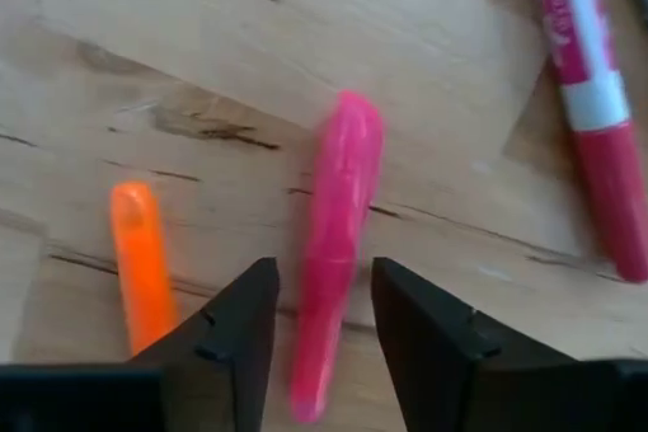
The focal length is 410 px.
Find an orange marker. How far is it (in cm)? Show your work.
Position in the image: (140, 266)
Edges: (118, 270), (166, 262)
Size in pixels = √((166 - 118)² + (270 - 262)²) = 49 px
Physical size ≈ 1.1 cm
Depth = focal length × physical size / size in pixels = 410 × 1.1 / 49 = 9.2 cm
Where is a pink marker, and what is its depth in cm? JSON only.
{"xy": [328, 240], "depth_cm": 10.0}
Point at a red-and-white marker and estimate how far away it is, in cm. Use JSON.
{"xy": [594, 120], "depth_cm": 9.9}
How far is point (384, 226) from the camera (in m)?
0.108
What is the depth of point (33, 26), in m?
0.086
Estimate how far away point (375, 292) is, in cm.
9.9
